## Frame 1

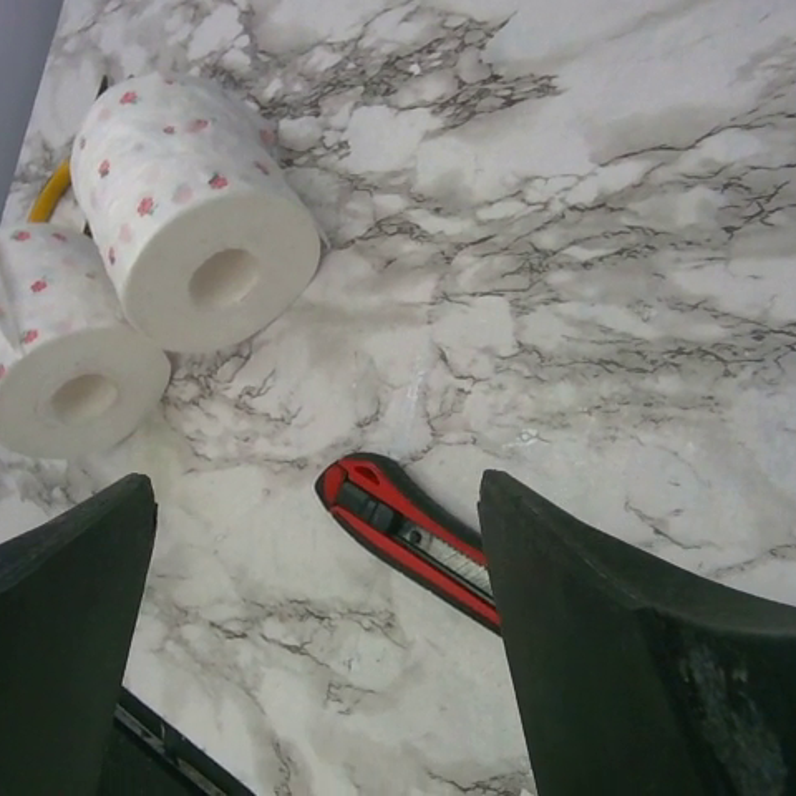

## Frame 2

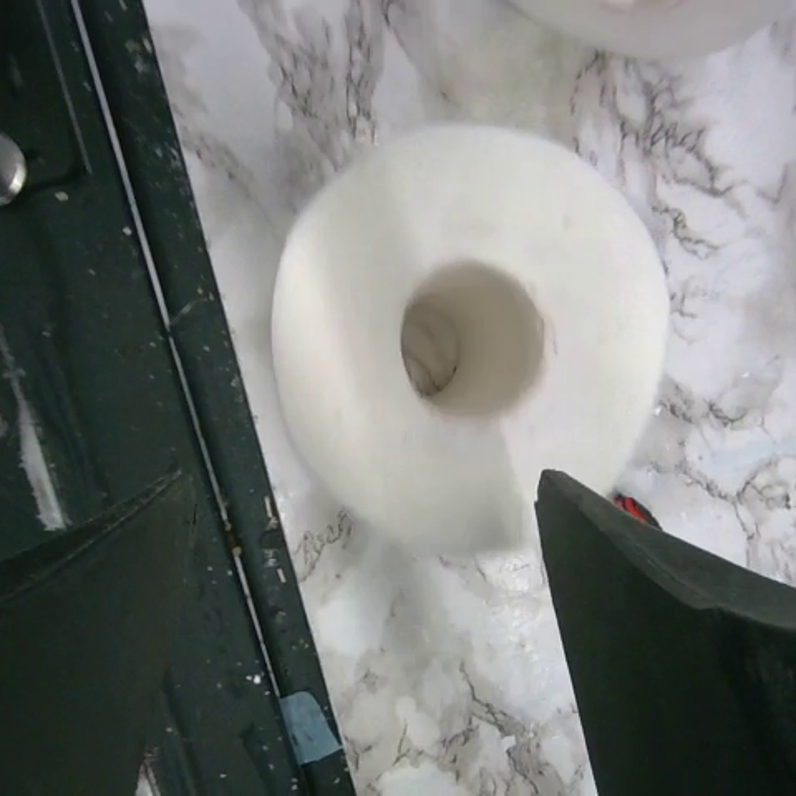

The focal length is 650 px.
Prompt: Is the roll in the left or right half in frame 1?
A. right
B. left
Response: B

